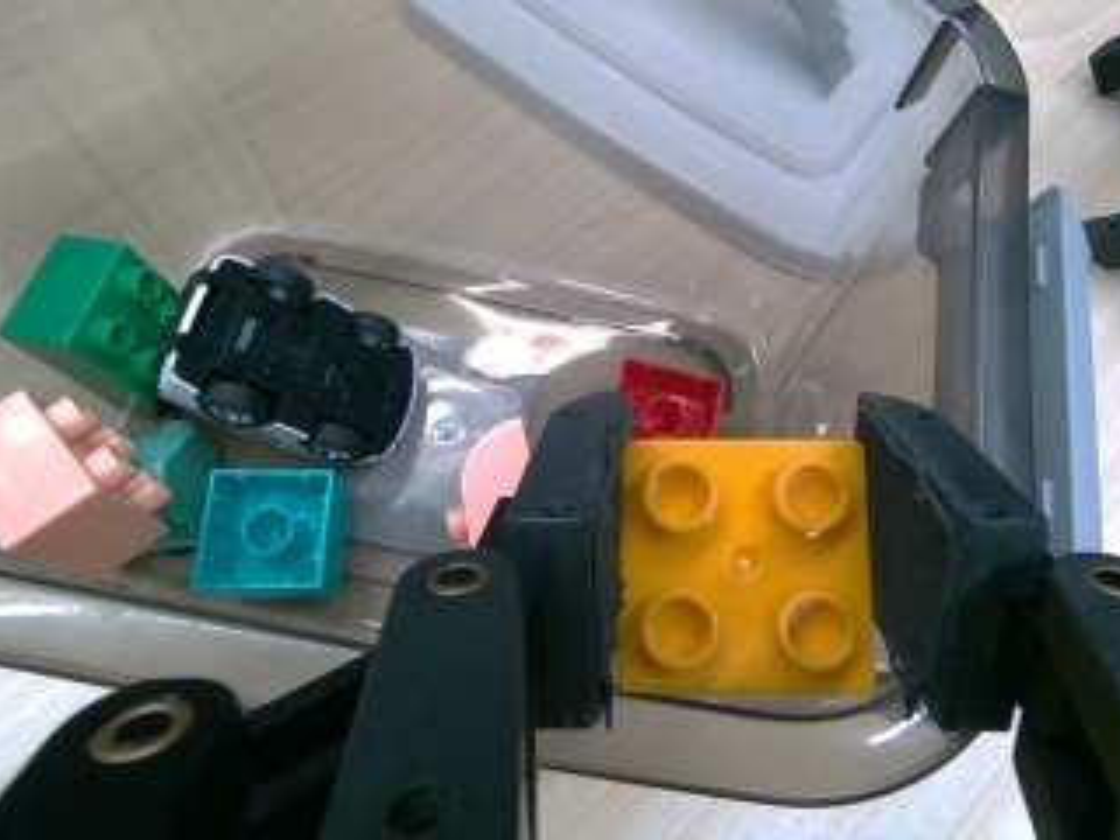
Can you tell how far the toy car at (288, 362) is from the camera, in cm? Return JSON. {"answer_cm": 20.2}
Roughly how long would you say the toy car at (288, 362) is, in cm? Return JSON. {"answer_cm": 6.6}
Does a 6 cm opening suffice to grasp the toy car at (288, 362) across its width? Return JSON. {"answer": true}
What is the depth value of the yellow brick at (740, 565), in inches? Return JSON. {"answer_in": 3.9}
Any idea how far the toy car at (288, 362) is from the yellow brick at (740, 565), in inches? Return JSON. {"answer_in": 6.2}
